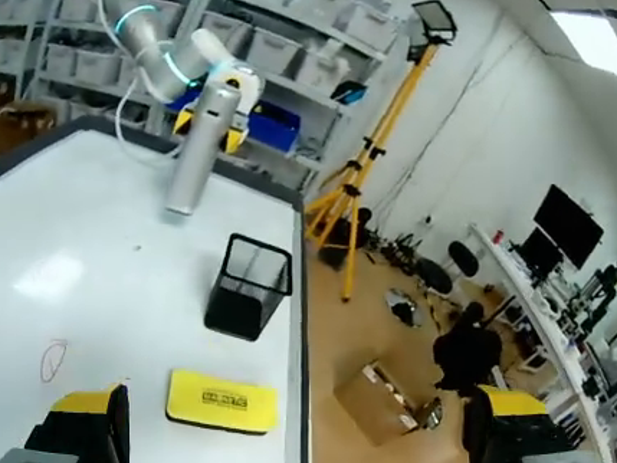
1. Tell me if the holder would slide into a 4 centimetres opening without touching the sides. Answer yes or no.
No.
2. longest dimension the holder
(Unit: cm) Digits only.
12.1
3. The holder at (250, 285) and the eraser at (222, 401): distance in cm? Digits only.
12.1
4. depth of the holder
(Unit: cm) Digits only.
30.6
